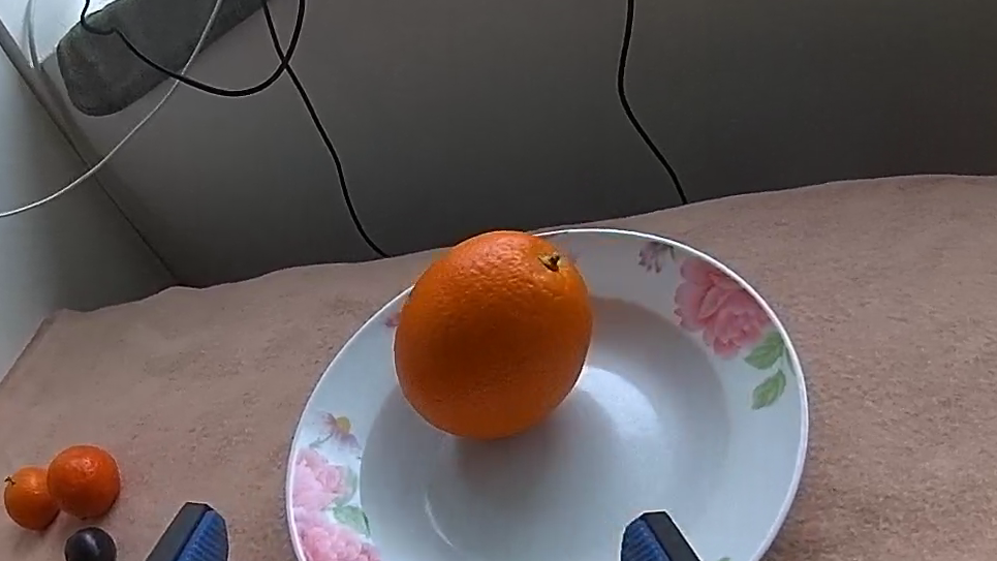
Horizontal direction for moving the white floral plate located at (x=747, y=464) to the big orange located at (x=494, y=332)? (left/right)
left
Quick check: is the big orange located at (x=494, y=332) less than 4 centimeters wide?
No
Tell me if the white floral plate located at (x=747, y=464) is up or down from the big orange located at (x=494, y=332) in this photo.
down
